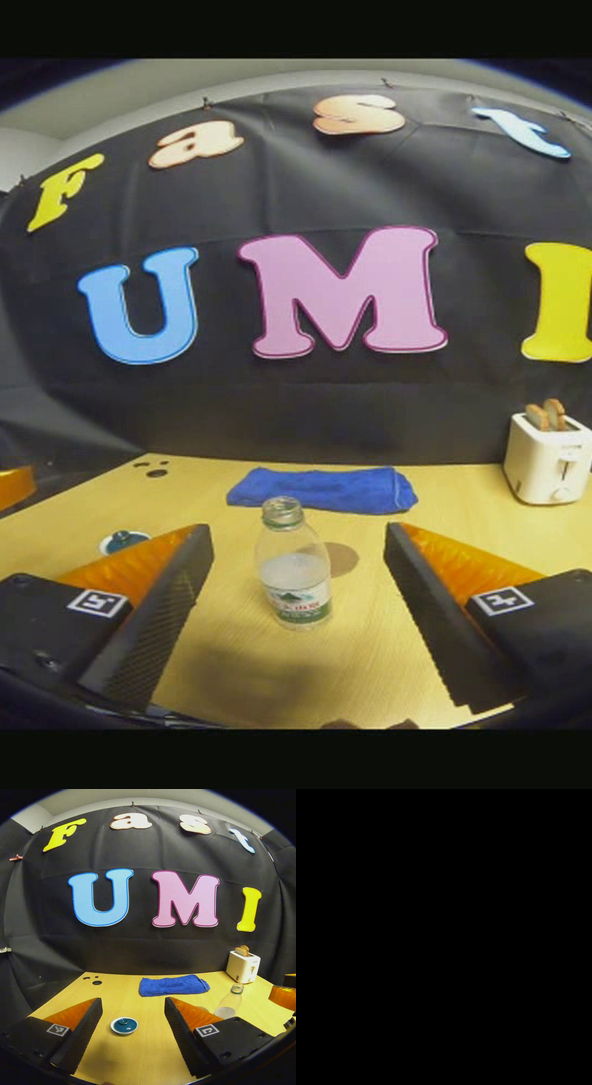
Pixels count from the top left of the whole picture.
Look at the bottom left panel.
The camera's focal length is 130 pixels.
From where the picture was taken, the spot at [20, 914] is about 510 mm away.
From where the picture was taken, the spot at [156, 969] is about 735 mm away.
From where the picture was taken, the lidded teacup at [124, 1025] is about 300 mm away.
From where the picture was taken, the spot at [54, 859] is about 488 mm away.
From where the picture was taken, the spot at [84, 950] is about 683 mm away.
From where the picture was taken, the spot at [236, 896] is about 582 mm away.
